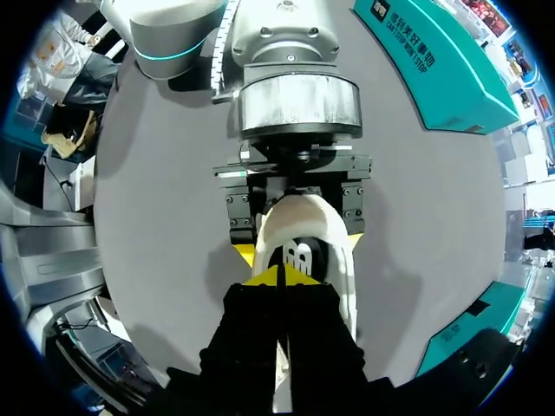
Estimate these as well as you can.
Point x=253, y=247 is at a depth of 0.157 m.
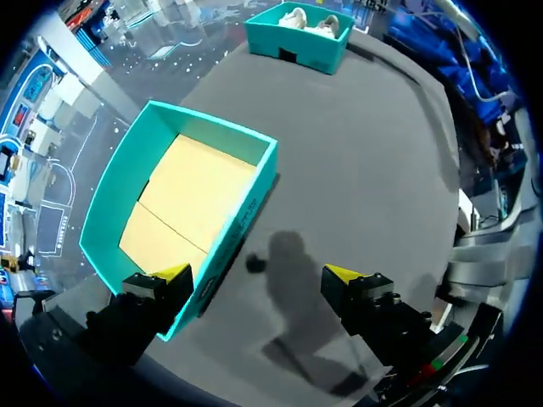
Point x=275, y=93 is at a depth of 0.432 m.
